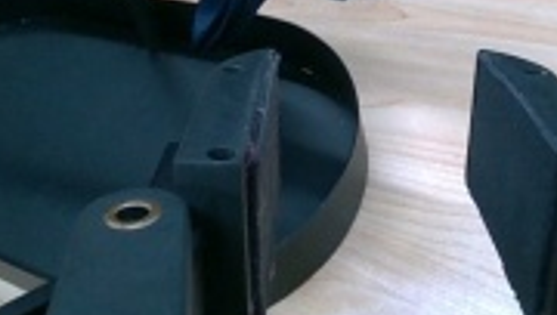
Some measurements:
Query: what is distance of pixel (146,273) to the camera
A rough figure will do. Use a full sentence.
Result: Pixel (146,273) sits 64mm from the camera.
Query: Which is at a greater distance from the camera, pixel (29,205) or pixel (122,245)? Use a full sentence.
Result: Of the two, pixel (29,205) and pixel (122,245), the farther is pixel (29,205).
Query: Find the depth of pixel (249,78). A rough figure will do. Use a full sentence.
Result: The z-distance from the camera to pixel (249,78) is 94mm.
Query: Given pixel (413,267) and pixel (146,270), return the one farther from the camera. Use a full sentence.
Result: Of pixel (413,267) and pixel (146,270), the more distant from the viewpoint is pixel (413,267).
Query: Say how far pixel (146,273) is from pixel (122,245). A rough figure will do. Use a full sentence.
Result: Going straight from pixel (146,273) to pixel (122,245) covers 5mm.
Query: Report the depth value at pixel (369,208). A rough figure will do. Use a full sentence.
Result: The camera sees pixel (369,208) at a depth of 275mm.
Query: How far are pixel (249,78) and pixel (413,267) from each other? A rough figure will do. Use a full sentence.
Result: The direct distance between pixel (249,78) and pixel (413,267) works out to 176mm.
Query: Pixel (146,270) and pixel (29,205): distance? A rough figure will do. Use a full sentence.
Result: The direct distance between pixel (146,270) and pixel (29,205) works out to 272mm.
